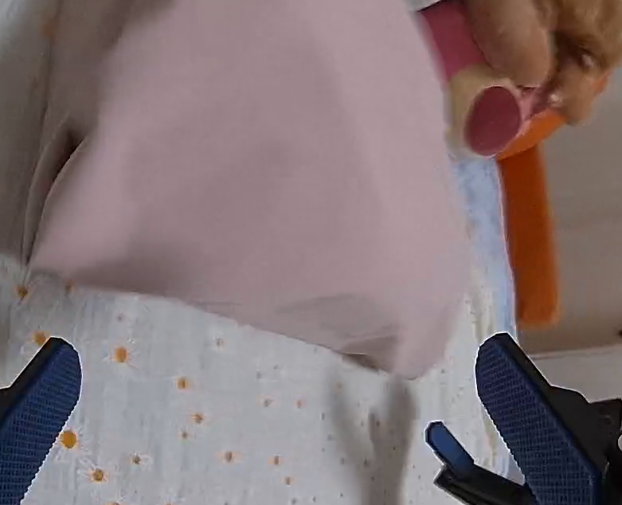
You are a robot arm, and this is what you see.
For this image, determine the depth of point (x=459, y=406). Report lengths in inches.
22.7 in.
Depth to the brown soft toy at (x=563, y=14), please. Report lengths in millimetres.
574 mm.
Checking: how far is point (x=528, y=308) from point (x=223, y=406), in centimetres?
102.2 cm.
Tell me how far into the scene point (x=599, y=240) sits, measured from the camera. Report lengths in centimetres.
228.8 cm.
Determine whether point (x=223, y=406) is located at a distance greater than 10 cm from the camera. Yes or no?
Yes.
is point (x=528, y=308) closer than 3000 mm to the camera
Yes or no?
Yes.
